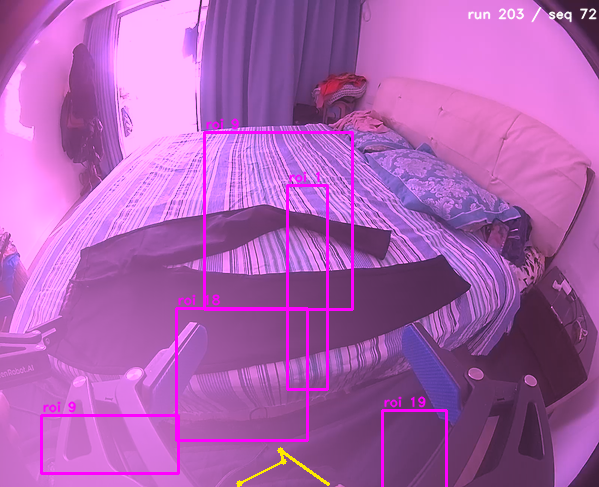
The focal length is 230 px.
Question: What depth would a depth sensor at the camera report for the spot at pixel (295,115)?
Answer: Looks like 217.3cm.

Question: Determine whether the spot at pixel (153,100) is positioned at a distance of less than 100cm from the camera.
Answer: no

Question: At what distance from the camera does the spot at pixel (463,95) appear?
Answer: I'd say 74.4cm.

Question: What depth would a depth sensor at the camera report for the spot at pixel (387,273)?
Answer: The spot at pixel (387,273) sits about 47.0cm away.

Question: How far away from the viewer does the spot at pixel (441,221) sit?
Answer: It's about 69.8cm away.

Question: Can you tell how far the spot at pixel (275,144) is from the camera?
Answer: About 125.6cm from the camera.

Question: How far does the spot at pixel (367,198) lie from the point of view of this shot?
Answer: Roughly 78.3cm from the viewpoint.

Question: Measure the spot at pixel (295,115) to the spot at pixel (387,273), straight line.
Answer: I'd say 234.7cm.

